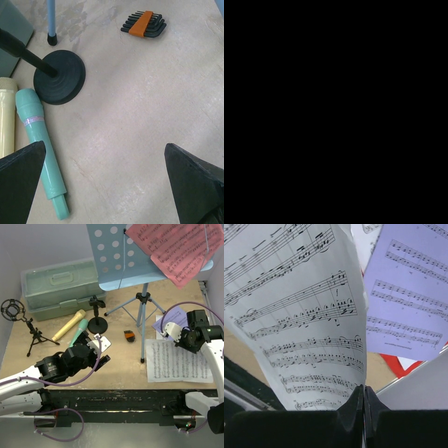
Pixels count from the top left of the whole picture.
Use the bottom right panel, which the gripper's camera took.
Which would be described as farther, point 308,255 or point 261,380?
point 261,380

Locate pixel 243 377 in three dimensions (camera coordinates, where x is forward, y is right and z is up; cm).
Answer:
(30.7, -12.9, -5.9)

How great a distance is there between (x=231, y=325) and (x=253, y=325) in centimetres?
2.7

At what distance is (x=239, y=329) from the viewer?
0.848 feet

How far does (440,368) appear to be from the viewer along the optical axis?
0.402 metres

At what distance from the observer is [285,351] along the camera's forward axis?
0.831 feet

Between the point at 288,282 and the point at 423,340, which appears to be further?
the point at 423,340

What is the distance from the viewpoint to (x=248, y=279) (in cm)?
22.6

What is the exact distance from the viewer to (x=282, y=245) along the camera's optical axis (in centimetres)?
20.6

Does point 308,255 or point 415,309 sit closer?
point 308,255

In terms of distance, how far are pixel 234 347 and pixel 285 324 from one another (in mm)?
88

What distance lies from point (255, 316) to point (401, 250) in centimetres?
19.5

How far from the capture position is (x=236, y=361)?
0.954 ft

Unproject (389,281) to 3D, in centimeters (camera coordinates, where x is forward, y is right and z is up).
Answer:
(27.0, 7.3, 7.4)

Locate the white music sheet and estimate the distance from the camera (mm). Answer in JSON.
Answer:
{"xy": [286, 307], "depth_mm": 230}

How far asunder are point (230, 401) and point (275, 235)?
0.243m

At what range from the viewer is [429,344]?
350 mm

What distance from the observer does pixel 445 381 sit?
0.384 metres
